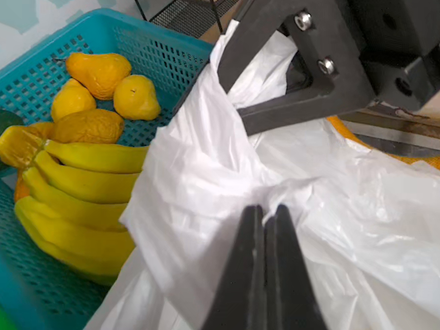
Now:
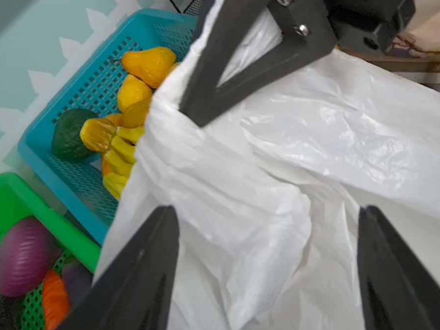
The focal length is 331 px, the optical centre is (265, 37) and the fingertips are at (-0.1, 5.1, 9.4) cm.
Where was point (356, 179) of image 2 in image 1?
[379, 273]
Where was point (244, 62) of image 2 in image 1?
[256, 92]
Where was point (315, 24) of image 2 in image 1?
[344, 62]
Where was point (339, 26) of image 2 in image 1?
[374, 71]
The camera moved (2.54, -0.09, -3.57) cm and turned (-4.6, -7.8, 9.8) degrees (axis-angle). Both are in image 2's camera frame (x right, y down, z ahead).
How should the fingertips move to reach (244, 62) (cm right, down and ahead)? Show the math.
Match in image 1: (256, 92)
Lens distortion: small
Corrected for the turn = (256, 92) rotated by (4.6, 7.8, -9.8) degrees = (308, 62)
Disparity in x = 308 - 244 = 64 px
Pixels from centre = 308 - 265 = 43 px
Depth = (focal length * move right - pixels from centre * move ahead) / disparity = (331 * 2.54 - 43 * (-3.57)) / 64 = (840.74 - (-153.51)) / 64 = 994.25 / 64 = 15.5 cm
Right of the camera = (x - centre x) * depth / focal length = (244 - 265) * 15.5 / 331 = -1.0 cm
Down from the camera = (y - centre y) * depth / focal length = (62 - 37) * 15.5 / 331 = 1.2 cm
From the fingertips = (right, down, depth) - fingertips = (-1.0, 1.2, 15.5) - (-0.1, 5.1, 9.4) = (-0.9, -3.9, 6.1) cm
Would closing now pinch that exact spot? no
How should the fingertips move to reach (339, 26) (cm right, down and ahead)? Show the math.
Match in image 1: (374, 71)
Lens distortion: small
Corrected for the turn = (374, 71) rotated by (4.6, 7.8, -9.8) degrees = (428, 22)
Disparity in x = 428 - 339 = 89 px
Pixels from centre = 428 - 265 = 163 px
Depth = (focal length * move right - pixels from centre * move ahead) / disparity = (331 * 2.54 - 163 * (-3.57)) / 89 = (840.74 - (-581.91)) / 89 = 1422.65 / 89 = 16.0 cm
Right of the camera = (x - centre x) * depth / focal length = (339 - 265) * 16.0 / 331 = 3.6 cm
Down from the camera = (y - centre y) * depth / focal length = (26 - 37) * 16.0 / 331 = -0.5 cm
From the fingertips = (right, down, depth) - fingertips = (3.6, -0.5, 16.0) - (-0.1, 5.1, 9.4) = (3.7, -5.6, 6.6) cm
Would closing now pinch that exact spot? no
